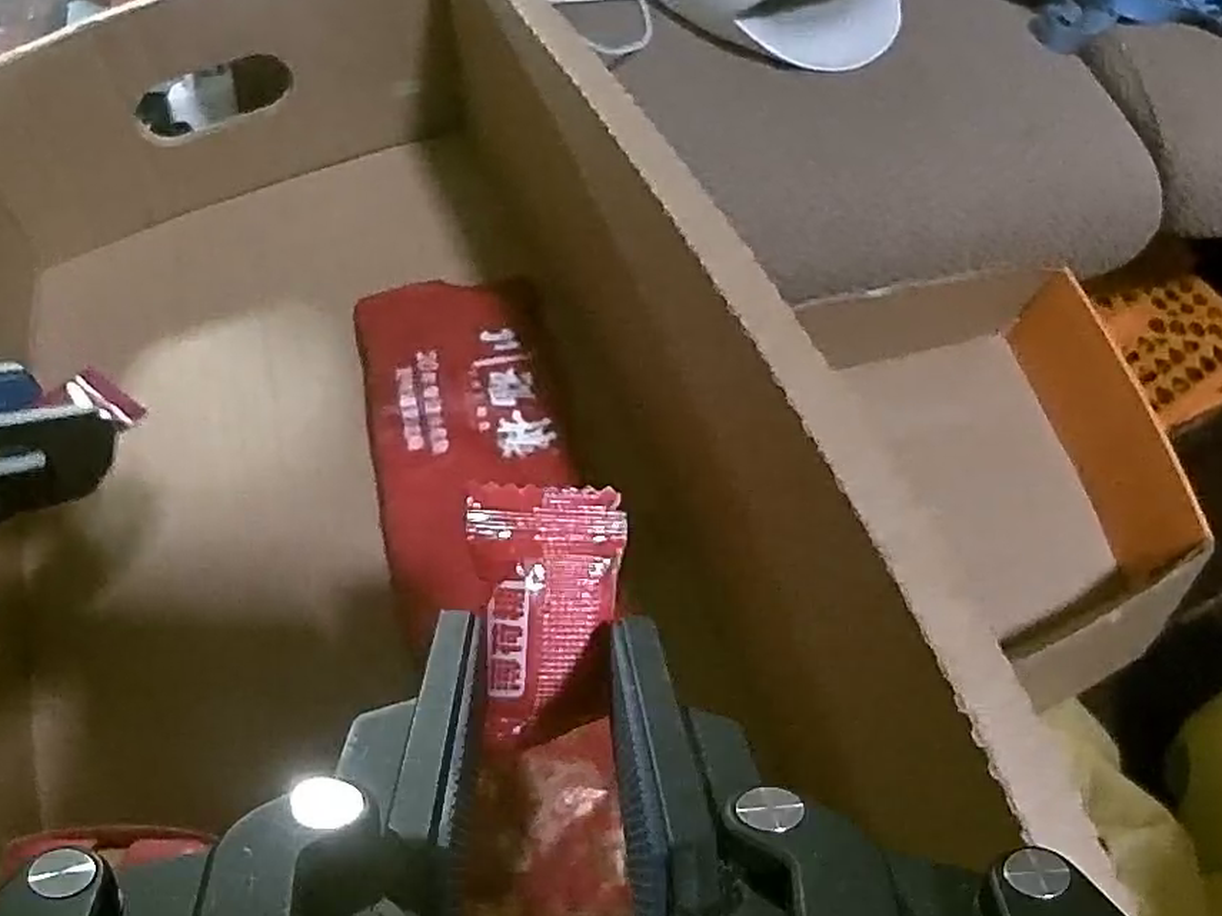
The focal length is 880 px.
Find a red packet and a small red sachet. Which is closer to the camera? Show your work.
Red packet: at (459, 433), depth ≈ 27.9 cm
Small red sachet: at (552, 590), depth ≈ 12.7 cm
Comparison: 12.7 < 27.9
Answer: small red sachet
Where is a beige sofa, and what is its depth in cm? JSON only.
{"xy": [924, 176], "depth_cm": 53.6}
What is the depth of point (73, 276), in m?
0.360
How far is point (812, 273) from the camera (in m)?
0.531
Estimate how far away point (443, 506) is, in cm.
26.3
